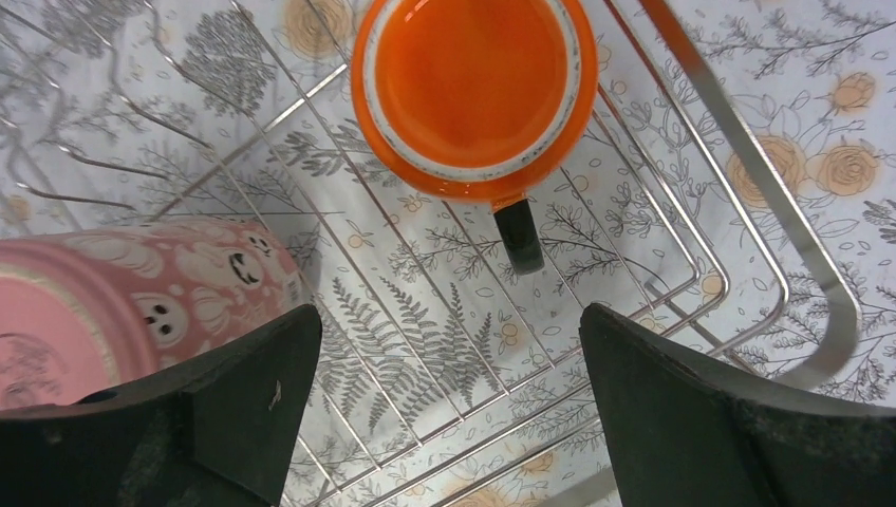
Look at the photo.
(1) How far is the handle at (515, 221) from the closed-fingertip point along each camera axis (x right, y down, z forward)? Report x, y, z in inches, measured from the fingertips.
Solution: (0.9, -1.2, 0.6)
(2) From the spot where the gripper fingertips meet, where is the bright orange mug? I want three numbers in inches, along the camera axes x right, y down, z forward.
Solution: (0.3, -3.1, -0.1)
